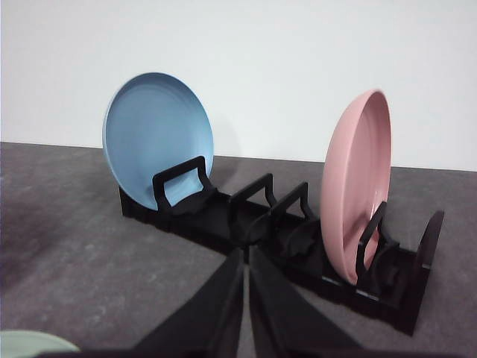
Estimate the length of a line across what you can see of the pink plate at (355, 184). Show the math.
Physical size ≈ 17.2 cm
Opposite edges: (346, 279), (364, 92)
Size in the image = √((364 − 346)² + (279 − 92)²) = 188 px
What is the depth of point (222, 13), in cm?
66.0
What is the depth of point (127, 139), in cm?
46.0
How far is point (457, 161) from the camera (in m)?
0.70
